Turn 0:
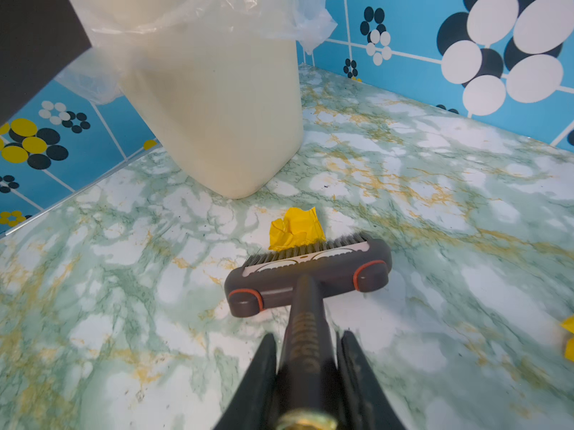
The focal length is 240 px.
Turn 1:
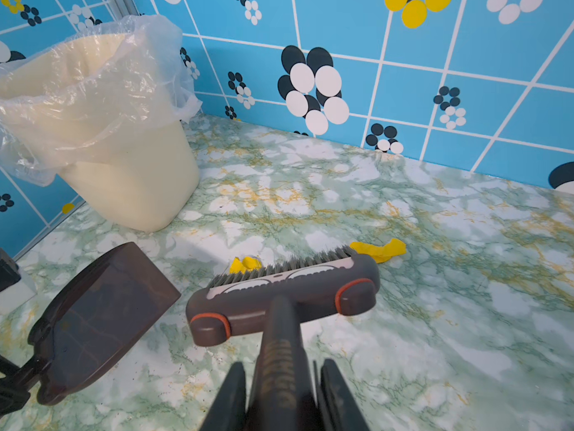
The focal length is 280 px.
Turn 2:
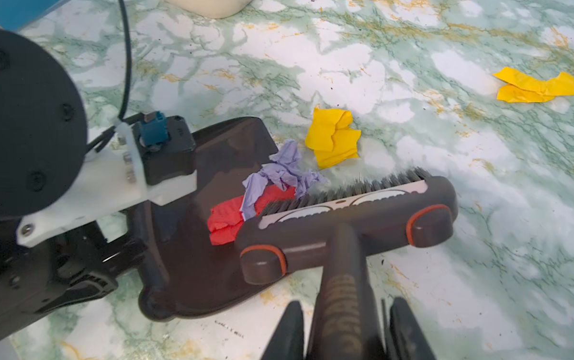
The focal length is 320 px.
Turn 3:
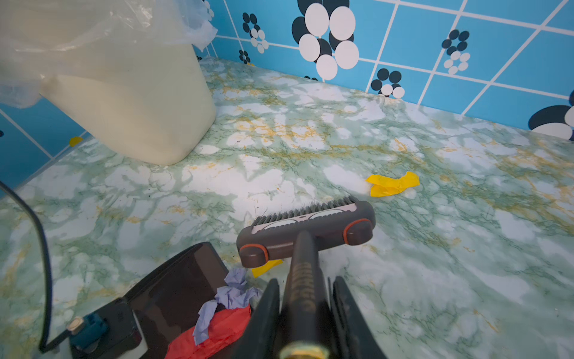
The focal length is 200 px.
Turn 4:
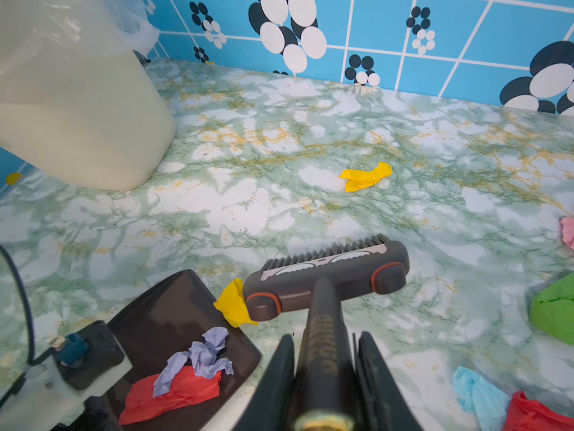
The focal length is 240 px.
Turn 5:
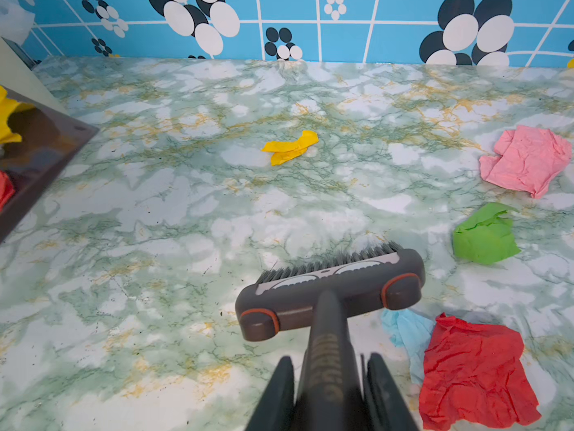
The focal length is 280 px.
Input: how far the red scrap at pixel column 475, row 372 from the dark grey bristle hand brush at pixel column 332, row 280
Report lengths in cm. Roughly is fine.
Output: 18
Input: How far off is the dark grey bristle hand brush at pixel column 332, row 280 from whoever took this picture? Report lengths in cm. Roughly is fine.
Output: 17
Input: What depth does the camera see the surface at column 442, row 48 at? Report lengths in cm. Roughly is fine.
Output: 46
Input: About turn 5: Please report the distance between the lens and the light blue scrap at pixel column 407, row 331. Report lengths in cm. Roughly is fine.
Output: 26
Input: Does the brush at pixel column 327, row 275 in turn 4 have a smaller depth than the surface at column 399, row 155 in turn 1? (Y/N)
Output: Y
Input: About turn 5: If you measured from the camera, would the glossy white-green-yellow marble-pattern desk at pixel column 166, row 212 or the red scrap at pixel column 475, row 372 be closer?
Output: red scrap
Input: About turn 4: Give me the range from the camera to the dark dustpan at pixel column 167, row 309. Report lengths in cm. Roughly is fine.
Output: 34
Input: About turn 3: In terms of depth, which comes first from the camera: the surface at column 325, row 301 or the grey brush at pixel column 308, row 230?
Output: surface at column 325, row 301
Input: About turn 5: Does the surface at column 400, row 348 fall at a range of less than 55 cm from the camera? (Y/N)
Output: Y
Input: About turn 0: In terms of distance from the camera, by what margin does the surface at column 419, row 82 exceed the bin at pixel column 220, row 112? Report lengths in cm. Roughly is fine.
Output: 15
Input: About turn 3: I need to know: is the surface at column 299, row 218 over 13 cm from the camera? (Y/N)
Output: Y
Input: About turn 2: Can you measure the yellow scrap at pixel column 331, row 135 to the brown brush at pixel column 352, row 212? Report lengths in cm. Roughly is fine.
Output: 17
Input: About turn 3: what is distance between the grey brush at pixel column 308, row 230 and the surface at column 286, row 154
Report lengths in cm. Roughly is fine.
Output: 23
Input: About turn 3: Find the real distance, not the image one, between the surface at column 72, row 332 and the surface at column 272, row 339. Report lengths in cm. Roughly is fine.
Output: 17
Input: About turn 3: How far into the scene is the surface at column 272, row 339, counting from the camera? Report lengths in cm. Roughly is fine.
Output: 6
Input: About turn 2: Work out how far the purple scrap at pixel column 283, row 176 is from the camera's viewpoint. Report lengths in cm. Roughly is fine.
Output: 30
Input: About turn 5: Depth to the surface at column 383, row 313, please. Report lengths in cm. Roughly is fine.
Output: 28
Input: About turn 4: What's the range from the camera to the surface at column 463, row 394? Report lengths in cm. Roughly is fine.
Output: 23
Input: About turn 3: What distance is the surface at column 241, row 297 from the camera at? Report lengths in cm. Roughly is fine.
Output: 8
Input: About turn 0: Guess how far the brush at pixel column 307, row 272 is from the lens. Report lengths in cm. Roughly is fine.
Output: 18
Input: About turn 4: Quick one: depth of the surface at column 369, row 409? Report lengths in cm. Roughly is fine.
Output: 6
